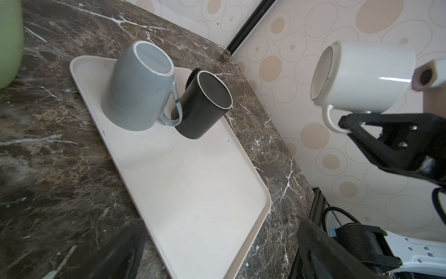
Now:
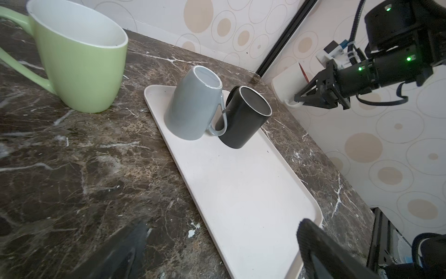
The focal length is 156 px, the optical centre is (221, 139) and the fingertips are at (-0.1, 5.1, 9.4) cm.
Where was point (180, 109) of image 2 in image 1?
[120, 95]
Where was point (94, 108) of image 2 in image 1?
out of view
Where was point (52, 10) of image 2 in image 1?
out of view
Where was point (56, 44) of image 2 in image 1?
out of view
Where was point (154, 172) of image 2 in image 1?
[82, 175]
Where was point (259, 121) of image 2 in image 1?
[218, 113]
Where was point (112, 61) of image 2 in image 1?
out of view
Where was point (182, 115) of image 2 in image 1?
[123, 102]
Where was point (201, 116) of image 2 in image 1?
[148, 106]
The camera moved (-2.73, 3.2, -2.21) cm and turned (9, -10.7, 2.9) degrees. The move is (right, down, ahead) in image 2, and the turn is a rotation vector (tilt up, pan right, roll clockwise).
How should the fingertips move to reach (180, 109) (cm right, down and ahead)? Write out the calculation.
Match in image 1: (120, 95)
Lens distortion: small
Corrected for the turn = (120, 95) rotated by (-9, 10.7, -2.9) degrees = (158, 127)
Shift in x = 158 − 180 = -22 px
Pixels from centre = 158 − 221 = -63 px
Depth = (focal length × move right − pixels from centre × move ahead) ÷ shift = (156 × (-2.73) − (-63) × (-2.21)) ÷ (-22) = (-425.88 − 139.23) ÷ (-22) = -565.11 ÷ (-22) = 25.7 cm
Right of the camera ≈ -6.6 cm
Down from the camera ≈ -4.7 cm
Offset = (right, down, depth) − fingertips = (-6.6, -4.7, 25.7) − (-0.1, 5.1, 9.4) = (-6.5, -9.8, 16.3) cm
Is that point where the fingertips would close? no
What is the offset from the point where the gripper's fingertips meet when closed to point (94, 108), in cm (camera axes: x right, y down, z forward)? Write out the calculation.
Match in image 1: out of view, so can't triangulate
Depth ≈ 22.1 cm
Right of the camera ≈ -17.9 cm
Down from the camera ≈ -4.2 cm
Offset = (right, down, depth) − fingertips = (-17.9, -4.2, 22.1) − (-0.1, 5.1, 9.4) = (-17.8, -9.3, 12.7) cm
Is that point where the fingertips would close? no
